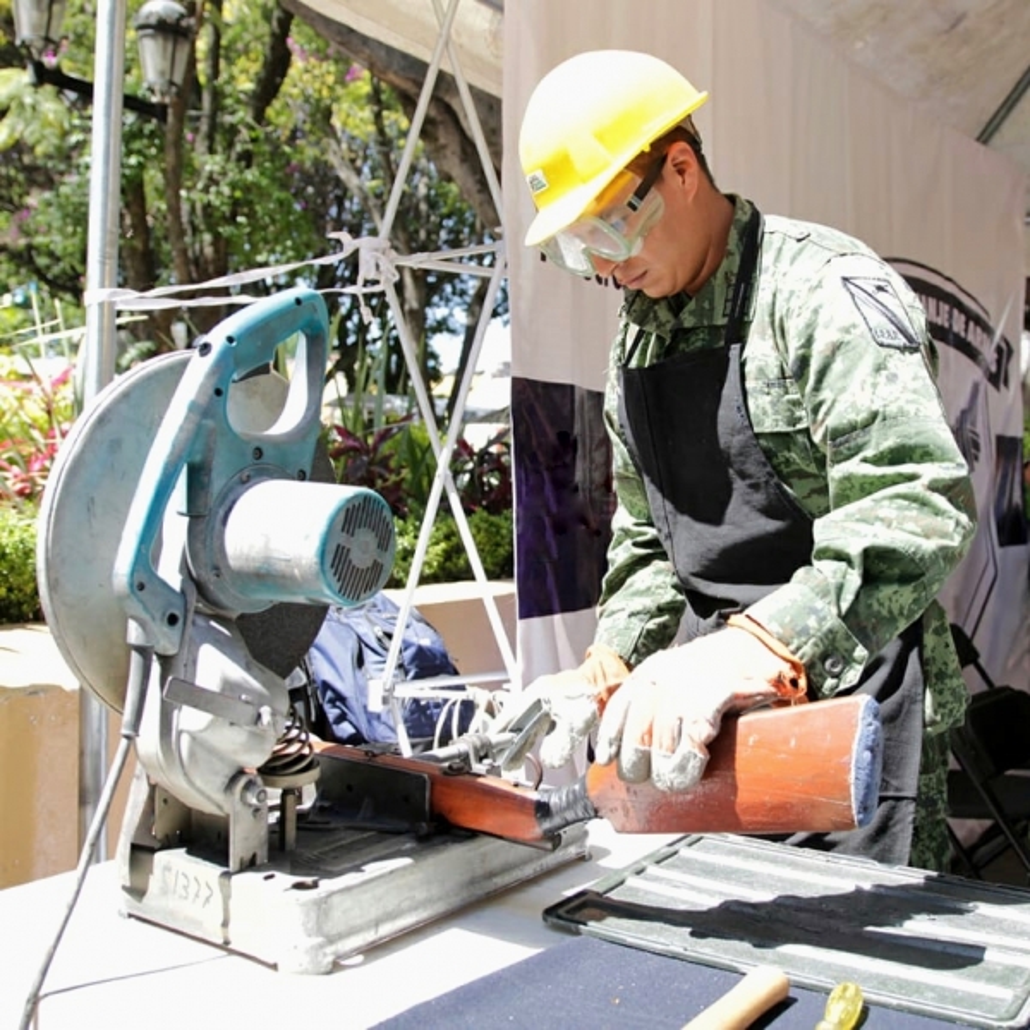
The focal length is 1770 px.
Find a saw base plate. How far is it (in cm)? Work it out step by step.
Pixel: (332, 891)
Edges: (126, 912), (586, 854)
Size in the image = √((586 − 126)² + (912 − 854)²) = 464 px
Physical size ≈ 44.8 cm
Depth = focal length × physical size / size in the image = 1770 × 44.8 / 464 = 170.9 cm
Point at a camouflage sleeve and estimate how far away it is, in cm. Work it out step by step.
Pixel: (867, 471)
Edges: (847, 687), (867, 254)
Size in the image = √((867 − 847)² + (687 − 254)²) = 433 px
Physical size ≈ 42.1 cm
Depth = focal length × physical size / size in the image = 1770 × 42.1 / 433 = 172.1 cm
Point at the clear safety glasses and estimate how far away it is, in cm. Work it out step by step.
Pixel: (610, 227)
Edges: (558, 266), (663, 165)
Size in the image = √((663 − 558)² + (266 − 165)²) = 146 px
Physical size ≈ 15.7 cm
Depth = focal length × physical size / size in the image = 1770 × 15.7 / 146 = 190.3 cm
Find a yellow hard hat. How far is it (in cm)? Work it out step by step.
Pixel: (594, 127)
Edges: (526, 244), (658, 59)
Size in the image = √((658 − 526)² + (244 − 59)²) = 227 px
Physical size ≈ 24.1 cm
Depth = focal length × physical size / size in the image = 1770 × 24.1 / 227 = 187.9 cm
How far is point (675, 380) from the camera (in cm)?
206.5
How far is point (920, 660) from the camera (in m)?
2.06
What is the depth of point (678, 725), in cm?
155.1
